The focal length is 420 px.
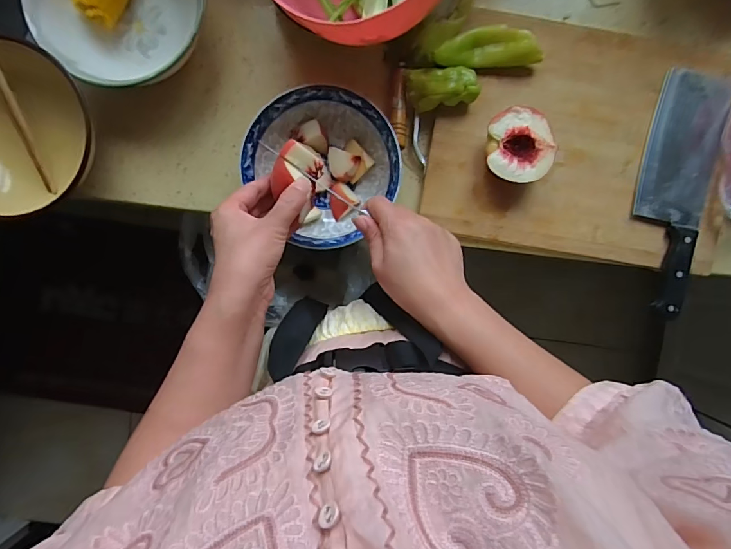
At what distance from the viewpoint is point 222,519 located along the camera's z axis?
18.5cm

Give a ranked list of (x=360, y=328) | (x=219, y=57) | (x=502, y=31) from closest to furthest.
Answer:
(x=360, y=328)
(x=502, y=31)
(x=219, y=57)

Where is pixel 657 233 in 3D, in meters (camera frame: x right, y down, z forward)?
(0.336, -0.047, 0.485)

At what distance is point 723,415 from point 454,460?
5.201 feet

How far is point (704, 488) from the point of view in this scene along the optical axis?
0.20m

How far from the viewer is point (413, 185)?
51.6 cm

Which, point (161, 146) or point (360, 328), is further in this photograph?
point (161, 146)

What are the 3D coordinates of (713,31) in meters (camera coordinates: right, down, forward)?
(0.387, -0.268, 0.476)

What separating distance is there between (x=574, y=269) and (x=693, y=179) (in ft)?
2.25

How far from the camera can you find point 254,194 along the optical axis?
0.40m

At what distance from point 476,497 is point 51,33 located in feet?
1.90

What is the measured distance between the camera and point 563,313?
1.20 m

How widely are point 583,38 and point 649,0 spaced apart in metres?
0.09

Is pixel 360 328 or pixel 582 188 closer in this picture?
pixel 360 328

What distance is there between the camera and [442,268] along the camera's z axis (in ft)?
1.18

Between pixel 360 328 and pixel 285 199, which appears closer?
pixel 285 199

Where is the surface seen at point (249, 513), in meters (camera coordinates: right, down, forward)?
(-0.052, 0.107, 0.185)

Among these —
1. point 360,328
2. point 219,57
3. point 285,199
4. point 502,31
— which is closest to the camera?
point 285,199

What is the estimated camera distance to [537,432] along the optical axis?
0.21m

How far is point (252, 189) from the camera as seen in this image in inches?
15.80

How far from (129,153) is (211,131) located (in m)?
0.11

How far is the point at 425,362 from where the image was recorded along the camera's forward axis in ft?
1.09

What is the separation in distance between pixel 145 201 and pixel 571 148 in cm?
50.1
